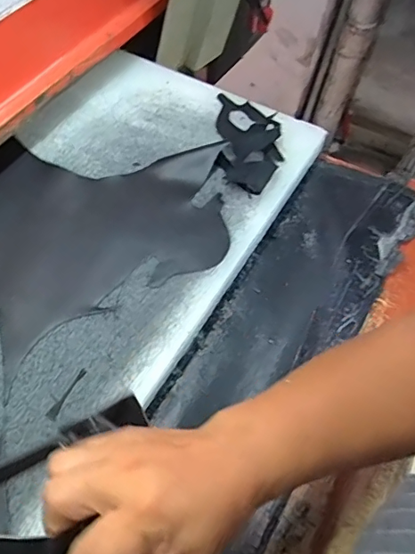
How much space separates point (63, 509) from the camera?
11.04 inches

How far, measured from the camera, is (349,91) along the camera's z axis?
2047 millimetres

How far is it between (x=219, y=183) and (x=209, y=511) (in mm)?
433

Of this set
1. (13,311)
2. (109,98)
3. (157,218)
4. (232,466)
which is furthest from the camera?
(109,98)

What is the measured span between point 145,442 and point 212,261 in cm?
29.7

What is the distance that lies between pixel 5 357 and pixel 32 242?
0.432ft

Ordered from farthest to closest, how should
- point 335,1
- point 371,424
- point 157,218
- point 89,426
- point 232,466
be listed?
point 335,1
point 157,218
point 89,426
point 371,424
point 232,466

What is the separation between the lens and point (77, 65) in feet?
2.13

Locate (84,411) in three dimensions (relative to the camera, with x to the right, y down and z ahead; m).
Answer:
(-0.114, 0.122, 0.472)

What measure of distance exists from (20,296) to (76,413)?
141 millimetres

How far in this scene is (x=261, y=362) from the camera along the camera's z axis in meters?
0.56

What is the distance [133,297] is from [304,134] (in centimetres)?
34.4

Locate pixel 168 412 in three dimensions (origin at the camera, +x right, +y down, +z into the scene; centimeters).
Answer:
(-4.0, 13.3, 51.8)

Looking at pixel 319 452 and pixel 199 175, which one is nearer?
pixel 319 452

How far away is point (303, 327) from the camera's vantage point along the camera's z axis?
1.890 feet

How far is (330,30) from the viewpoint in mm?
1751

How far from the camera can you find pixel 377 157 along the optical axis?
230.8cm

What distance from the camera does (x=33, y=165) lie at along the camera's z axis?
0.63 m

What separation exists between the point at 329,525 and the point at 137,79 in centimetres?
61.3

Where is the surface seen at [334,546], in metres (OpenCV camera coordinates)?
(0.096, 0.207, 0.429)

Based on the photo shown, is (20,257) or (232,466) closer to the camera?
(232,466)

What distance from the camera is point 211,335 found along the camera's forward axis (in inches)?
22.51

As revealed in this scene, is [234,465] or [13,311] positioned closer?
[234,465]
